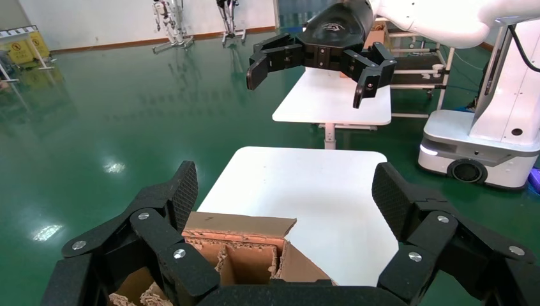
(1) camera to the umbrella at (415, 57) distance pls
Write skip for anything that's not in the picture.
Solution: skip
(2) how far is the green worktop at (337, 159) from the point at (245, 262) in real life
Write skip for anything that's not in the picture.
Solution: skip
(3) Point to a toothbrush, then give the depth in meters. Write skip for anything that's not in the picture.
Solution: skip
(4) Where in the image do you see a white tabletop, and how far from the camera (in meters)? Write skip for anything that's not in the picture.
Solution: (319, 191), 0.815 metres
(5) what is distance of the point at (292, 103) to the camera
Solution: 1.334 metres
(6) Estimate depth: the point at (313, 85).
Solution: 1.487 metres
